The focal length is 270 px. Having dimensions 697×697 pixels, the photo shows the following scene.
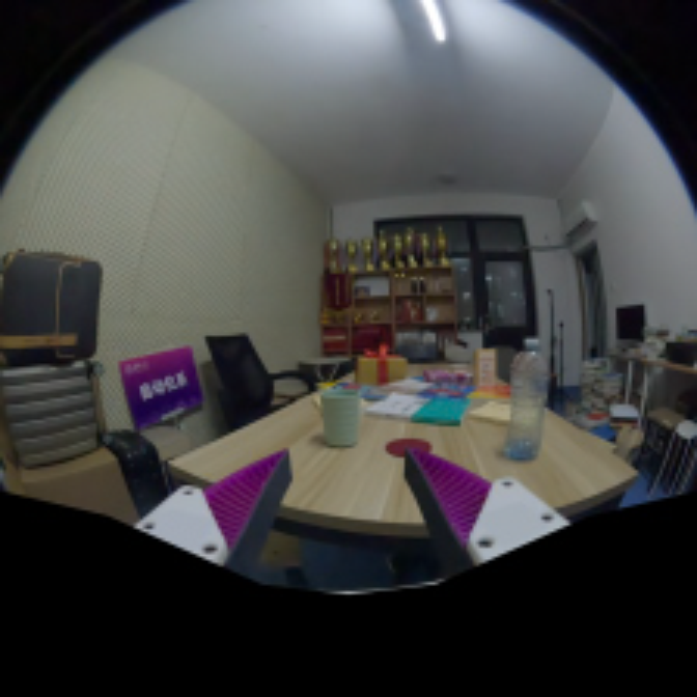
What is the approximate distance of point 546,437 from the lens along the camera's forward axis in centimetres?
45.4

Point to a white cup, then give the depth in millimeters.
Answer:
(340, 415), 512 millimeters

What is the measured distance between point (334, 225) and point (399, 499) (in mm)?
4193

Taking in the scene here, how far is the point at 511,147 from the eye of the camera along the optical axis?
6.481 feet

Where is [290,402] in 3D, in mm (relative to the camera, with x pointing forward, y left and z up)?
(2142, 481, -454)

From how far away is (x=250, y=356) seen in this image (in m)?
1.92

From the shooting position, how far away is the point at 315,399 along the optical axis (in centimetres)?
92.5

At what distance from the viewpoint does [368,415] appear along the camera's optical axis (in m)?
0.75

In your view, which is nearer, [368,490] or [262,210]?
[368,490]

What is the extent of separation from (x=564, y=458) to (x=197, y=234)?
223.2 centimetres

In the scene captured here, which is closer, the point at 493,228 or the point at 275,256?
the point at 275,256

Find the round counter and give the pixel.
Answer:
(374, 483)

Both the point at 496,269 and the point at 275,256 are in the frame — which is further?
the point at 496,269

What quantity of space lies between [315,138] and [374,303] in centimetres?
227.2

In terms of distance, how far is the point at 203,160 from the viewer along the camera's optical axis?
4.892ft

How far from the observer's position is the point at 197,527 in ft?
0.21

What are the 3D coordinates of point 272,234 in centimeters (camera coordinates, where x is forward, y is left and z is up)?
(256.8, 80.7, 115.9)

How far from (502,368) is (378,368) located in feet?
7.69

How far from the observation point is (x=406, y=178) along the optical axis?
309.0cm
